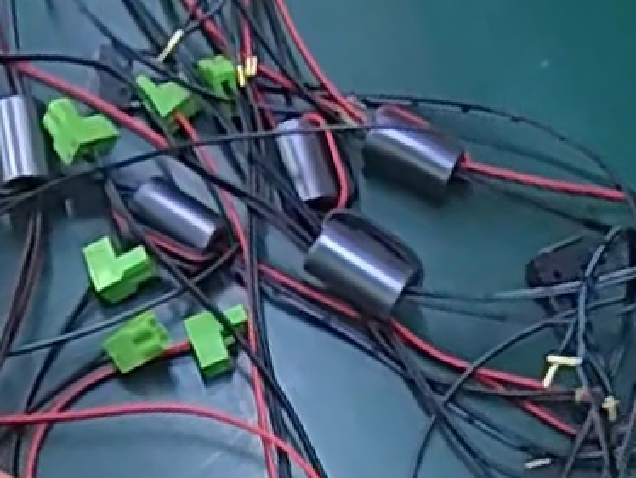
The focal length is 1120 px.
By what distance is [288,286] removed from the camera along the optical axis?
332mm

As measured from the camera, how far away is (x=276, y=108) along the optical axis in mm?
351

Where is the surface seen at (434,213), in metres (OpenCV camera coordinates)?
(0.036, -0.008, 0.348)

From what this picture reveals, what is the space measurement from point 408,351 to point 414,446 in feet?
0.09

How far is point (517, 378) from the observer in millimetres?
318

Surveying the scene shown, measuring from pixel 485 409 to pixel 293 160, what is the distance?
91 millimetres

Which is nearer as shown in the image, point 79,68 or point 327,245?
point 327,245

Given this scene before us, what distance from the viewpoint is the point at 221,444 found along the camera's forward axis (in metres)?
0.32

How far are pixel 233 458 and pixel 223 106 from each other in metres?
0.11

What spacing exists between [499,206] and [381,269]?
0.06 meters

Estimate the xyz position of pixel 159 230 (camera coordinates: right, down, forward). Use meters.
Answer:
(-0.047, -0.002, 0.329)

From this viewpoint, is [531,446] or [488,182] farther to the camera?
[488,182]

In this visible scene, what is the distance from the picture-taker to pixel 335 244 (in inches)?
12.25

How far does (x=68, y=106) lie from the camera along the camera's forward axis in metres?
0.34

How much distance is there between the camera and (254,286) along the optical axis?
1.081ft

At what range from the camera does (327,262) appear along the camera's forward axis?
31.3 centimetres

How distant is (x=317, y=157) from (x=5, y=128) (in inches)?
3.76

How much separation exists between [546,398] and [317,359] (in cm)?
6.6

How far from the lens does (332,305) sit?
0.33 m

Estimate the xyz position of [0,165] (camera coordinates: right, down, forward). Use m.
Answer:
(-0.098, -0.023, 0.348)
